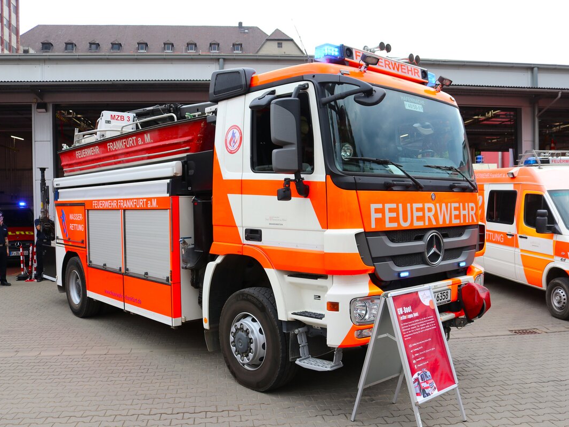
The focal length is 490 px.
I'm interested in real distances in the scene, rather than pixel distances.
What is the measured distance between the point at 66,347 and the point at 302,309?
3.83 m

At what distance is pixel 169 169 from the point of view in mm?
5419

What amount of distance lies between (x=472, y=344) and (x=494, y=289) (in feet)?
13.6

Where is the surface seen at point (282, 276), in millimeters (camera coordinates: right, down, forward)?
(-19, 554, 4289)

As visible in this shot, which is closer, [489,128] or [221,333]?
[221,333]

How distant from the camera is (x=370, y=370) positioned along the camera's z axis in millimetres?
4011

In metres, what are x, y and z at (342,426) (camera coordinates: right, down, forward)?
(0.47, 1.74, 3.97)

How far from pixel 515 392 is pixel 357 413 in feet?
5.50

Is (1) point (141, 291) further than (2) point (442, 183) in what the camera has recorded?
Yes

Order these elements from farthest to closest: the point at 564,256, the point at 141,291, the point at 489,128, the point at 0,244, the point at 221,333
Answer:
the point at 489,128
the point at 0,244
the point at 564,256
the point at 141,291
the point at 221,333

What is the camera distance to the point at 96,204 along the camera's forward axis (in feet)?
23.2

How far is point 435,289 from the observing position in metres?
4.42

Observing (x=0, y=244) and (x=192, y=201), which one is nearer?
(x=192, y=201)

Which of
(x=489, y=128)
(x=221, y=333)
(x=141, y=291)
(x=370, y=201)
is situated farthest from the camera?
(x=489, y=128)

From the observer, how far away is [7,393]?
479 cm

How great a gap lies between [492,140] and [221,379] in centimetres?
2102

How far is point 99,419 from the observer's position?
4.14 metres

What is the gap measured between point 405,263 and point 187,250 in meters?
2.38

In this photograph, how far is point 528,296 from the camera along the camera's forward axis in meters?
9.31

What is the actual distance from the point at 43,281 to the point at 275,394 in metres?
9.68

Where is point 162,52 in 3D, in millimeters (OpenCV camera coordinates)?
(-16669, -22013, 66103)

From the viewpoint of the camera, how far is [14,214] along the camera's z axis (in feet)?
51.4

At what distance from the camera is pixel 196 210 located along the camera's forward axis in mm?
5308
